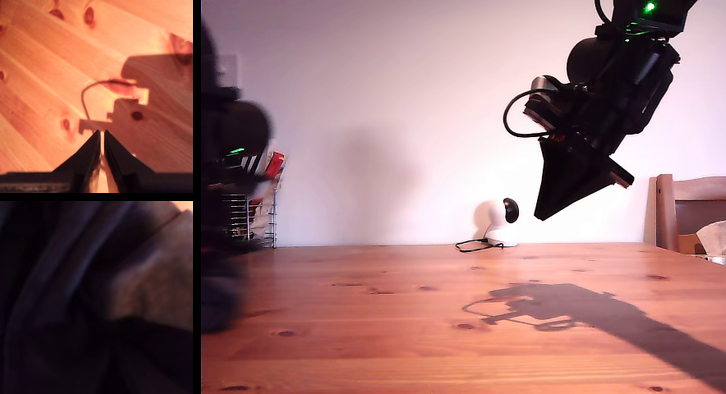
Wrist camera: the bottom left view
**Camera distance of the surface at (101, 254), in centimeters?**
roughly 11.4cm

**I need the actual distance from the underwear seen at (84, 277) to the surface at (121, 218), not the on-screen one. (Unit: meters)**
roughly 0.025m

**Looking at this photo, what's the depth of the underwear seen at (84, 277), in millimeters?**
roughly 115mm

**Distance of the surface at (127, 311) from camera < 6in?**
yes

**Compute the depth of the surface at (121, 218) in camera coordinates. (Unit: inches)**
roughly 4.4in

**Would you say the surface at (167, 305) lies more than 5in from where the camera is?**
no

